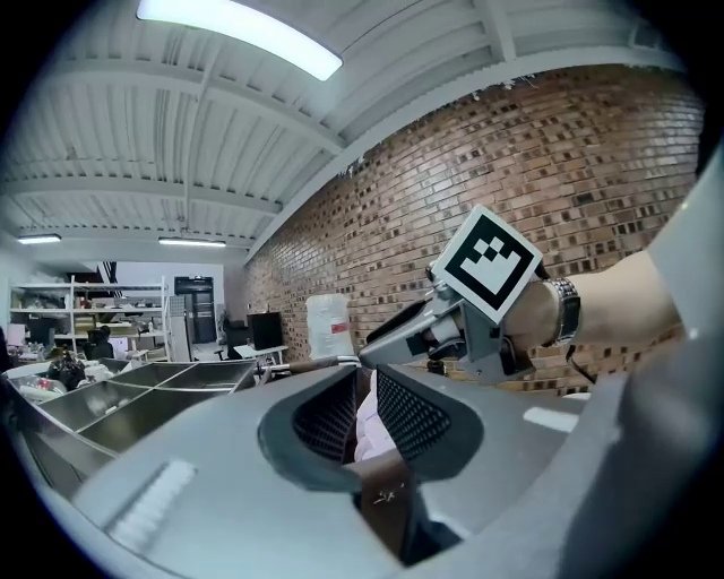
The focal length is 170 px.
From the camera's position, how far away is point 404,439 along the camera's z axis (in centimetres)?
7.4

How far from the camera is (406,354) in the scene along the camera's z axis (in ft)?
0.584

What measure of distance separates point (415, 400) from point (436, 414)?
12 millimetres

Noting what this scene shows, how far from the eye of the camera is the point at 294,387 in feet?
0.228

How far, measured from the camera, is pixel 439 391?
6.7 cm

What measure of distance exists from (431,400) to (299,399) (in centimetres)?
5.6

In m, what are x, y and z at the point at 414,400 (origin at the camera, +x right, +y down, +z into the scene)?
(0.023, 0.055, 0.069)

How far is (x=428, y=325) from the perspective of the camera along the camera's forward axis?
0.173 metres

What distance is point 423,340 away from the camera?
0.585 ft

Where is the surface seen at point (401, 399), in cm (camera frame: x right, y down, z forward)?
(1.9, 6.2, 7.9)

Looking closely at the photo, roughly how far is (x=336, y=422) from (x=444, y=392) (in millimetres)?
58

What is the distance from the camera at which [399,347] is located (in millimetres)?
179

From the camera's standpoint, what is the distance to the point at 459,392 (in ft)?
0.212

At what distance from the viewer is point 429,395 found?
66mm

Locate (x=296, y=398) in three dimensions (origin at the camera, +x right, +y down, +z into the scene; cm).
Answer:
(-2.8, 4.8, 6.1)
